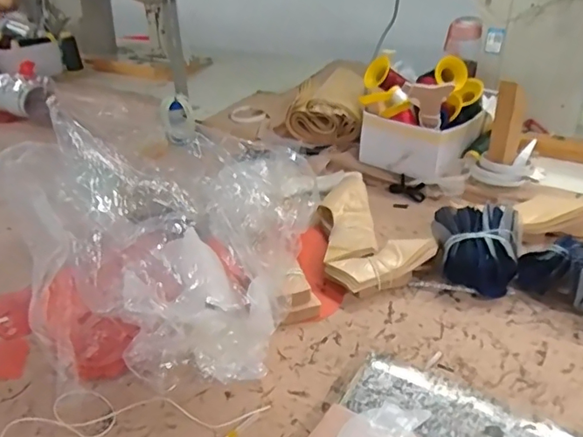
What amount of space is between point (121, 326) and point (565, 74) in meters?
0.865

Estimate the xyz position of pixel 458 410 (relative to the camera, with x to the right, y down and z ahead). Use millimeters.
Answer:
(162, 187, 503)

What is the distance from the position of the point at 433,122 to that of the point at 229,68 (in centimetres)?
100.6

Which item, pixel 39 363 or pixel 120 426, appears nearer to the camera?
pixel 120 426

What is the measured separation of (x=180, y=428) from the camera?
20.45 inches

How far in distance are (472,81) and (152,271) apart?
0.670 meters

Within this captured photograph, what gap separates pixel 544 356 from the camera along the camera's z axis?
22.76 inches

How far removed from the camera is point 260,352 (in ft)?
1.891

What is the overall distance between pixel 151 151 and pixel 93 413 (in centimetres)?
59.9

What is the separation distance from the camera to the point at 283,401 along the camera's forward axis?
54.0cm

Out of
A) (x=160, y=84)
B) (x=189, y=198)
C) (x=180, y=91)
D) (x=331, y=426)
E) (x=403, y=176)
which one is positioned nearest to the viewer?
(x=331, y=426)

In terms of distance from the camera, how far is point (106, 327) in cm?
61.2

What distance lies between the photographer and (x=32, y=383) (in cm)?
57.6

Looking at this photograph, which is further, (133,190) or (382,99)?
(382,99)

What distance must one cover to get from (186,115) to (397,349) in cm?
68.2

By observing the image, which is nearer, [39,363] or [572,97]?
[39,363]

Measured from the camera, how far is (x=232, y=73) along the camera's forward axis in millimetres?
1708

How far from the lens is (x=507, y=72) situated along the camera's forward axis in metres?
0.959

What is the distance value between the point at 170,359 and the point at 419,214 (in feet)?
1.541

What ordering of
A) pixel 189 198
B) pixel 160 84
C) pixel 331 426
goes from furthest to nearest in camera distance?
pixel 160 84 → pixel 189 198 → pixel 331 426

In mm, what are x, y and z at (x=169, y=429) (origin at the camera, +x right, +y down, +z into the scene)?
(-123, 212, 520)

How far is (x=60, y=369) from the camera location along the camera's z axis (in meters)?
0.559

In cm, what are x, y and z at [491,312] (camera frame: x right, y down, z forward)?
(24.7, 11.6, 64.0)
